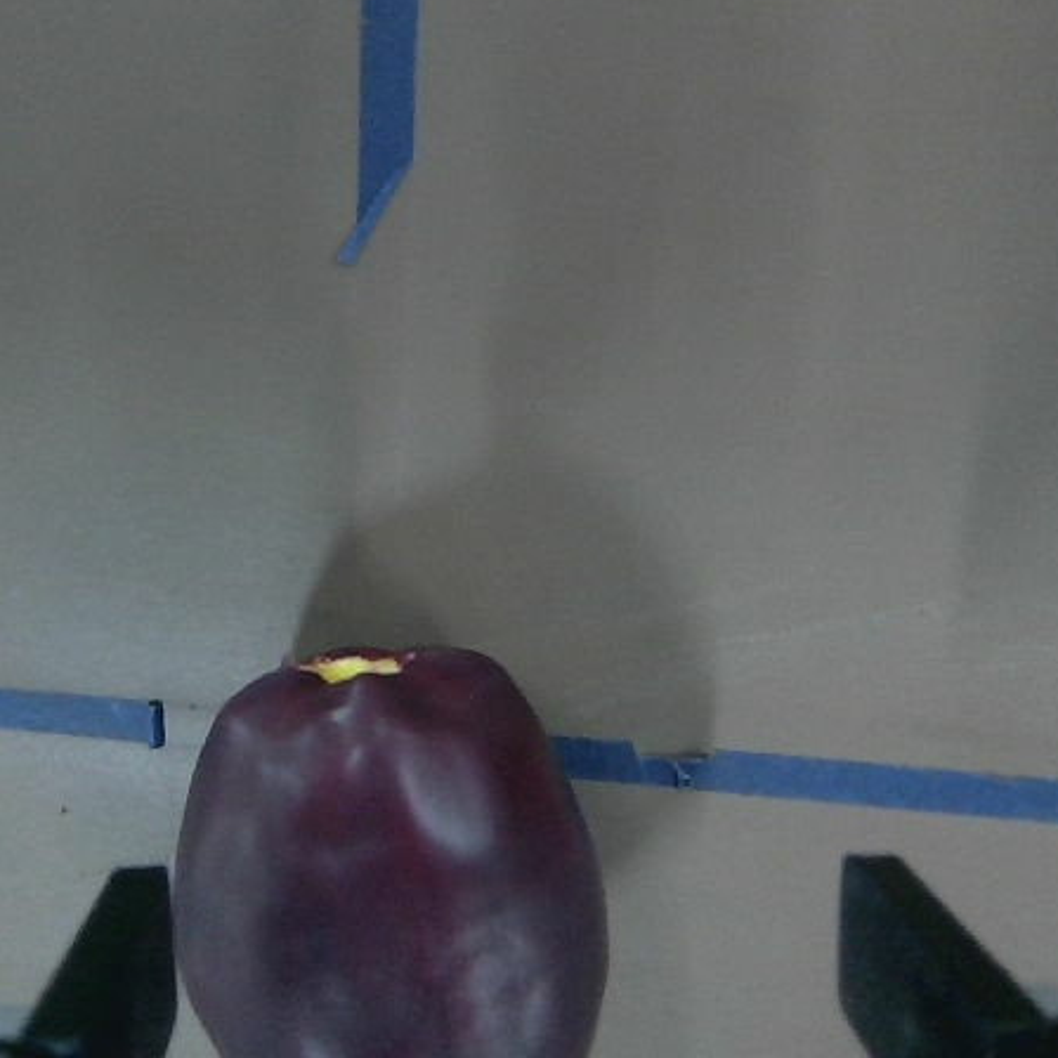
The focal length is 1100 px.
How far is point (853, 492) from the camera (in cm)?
20.3
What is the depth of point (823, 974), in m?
0.233
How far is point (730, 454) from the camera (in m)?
0.204
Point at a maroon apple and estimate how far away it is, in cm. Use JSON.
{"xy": [390, 893], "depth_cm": 17.1}
